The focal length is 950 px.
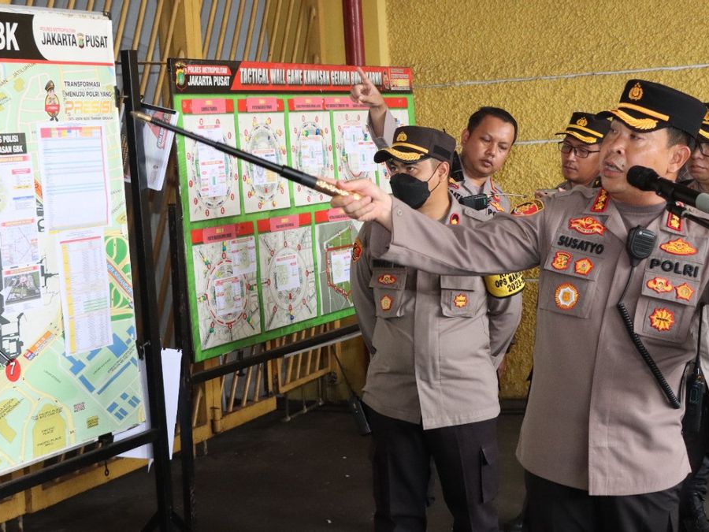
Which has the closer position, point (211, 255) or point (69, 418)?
point (69, 418)

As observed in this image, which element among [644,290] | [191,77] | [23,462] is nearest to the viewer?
[644,290]

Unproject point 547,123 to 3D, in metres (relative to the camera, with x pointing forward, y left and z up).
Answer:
(5.73, -1.17, 0.86)

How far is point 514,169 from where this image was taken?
5.84 m

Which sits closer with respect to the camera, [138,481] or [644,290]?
[644,290]

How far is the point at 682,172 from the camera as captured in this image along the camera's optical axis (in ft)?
13.4

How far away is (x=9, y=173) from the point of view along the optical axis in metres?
2.86

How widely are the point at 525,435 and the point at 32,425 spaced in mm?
1549

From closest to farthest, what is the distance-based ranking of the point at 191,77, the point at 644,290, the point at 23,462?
the point at 644,290, the point at 23,462, the point at 191,77

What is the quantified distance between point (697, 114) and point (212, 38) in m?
3.51

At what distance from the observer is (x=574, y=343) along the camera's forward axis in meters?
2.21

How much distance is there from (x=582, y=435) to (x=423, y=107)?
13.5 feet

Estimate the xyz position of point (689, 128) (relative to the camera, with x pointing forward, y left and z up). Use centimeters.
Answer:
(218, -77, 31)

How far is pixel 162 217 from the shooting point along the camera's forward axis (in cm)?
462

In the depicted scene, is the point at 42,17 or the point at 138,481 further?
the point at 138,481

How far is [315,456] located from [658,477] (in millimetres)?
2997

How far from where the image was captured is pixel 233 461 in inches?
194

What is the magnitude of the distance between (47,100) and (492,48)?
348cm

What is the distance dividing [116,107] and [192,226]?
887 mm

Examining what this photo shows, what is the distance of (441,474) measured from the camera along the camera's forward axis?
3.06 metres

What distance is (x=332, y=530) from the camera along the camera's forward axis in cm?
399

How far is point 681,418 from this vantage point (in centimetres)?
223

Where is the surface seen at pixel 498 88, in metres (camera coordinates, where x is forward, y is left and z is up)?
(5.83, -0.88, 1.09)
